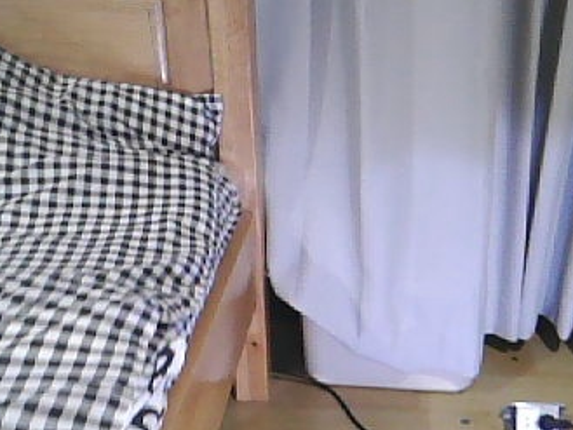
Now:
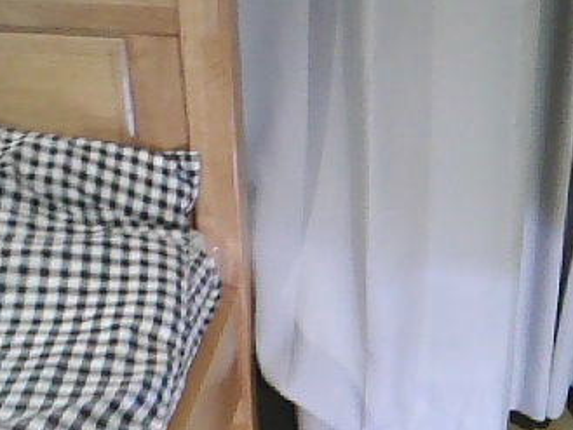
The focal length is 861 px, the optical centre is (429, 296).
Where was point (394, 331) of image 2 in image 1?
[385, 251]
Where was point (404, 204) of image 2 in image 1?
[392, 141]
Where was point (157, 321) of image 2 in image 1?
[195, 218]
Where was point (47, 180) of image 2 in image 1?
[99, 115]
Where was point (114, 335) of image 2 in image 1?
[162, 225]
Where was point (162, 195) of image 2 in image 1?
[192, 130]
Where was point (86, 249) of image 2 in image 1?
[136, 165]
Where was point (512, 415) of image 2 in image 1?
[489, 337]
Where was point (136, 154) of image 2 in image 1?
[170, 95]
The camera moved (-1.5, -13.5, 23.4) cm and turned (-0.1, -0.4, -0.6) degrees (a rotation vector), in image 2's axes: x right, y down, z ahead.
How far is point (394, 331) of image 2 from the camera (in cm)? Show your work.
Same point in image 1: (385, 251)
Lens distortion: small
Without the rotation = (385, 251) rotated by (0.1, 0.4, 0.6) degrees = (392, 249)
Parallax in y = 249 - 331 = -82 px
Pixels from centre = 249 - 296 = -47 px
Depth = (focal length * move down - pixels from centre * move ahead) / parallax = (861 * (-13.5) - (-47) * 23.4) / (-82) = (-11623.5 - (-1099.8)) / (-82) = -10523.7 / (-82) = 128.3 cm
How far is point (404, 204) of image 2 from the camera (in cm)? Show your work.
Same point in image 1: (392, 141)
Lens distortion: small
Without the rotation = (392, 141) rotated by (0.1, 0.4, 0.6) degrees = (400, 139)
Parallax in y = 139 - 204 = -65 px
Pixels from centre = 139 - 296 = -157 px
Depth = (focal length * move down - pixels from centre * move ahead) / parallax = (861 * (-13.5) - (-157) * 23.4) / (-65) = (-11623.5 - (-3673.8)) / (-65) = -7949.7 / (-65) = 122.3 cm
